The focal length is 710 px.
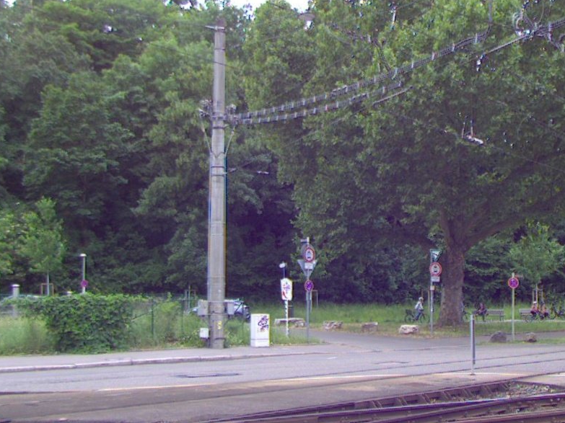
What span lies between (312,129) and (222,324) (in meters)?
10.4

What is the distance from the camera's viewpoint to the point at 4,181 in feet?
193

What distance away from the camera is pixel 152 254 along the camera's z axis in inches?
2122

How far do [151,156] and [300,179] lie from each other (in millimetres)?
16738

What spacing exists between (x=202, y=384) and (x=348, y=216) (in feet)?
80.0

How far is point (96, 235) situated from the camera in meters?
53.5

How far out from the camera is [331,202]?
121ft

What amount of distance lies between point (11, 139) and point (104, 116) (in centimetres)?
978

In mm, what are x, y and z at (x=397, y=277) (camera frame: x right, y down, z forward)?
(9394, 5113, 57010)

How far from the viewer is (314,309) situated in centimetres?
4567

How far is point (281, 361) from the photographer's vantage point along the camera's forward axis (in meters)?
17.3

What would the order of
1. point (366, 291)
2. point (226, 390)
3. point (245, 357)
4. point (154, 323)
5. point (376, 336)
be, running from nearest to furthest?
point (226, 390) < point (245, 357) < point (154, 323) < point (376, 336) < point (366, 291)

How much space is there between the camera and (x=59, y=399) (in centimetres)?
1044

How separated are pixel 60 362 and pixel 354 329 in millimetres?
16030

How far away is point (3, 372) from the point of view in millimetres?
16678

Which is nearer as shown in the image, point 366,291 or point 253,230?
point 366,291

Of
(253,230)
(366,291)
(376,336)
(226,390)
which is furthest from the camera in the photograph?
(253,230)

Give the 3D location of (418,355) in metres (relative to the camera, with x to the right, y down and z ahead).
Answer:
(3.57, 3.64, 18.19)

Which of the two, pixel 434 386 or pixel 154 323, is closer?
pixel 434 386

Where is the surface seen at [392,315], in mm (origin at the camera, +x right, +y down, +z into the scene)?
(6278, 5724, 39766)

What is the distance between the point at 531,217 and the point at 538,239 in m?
10.2

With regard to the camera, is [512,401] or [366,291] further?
[366,291]

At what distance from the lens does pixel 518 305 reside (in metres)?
47.0
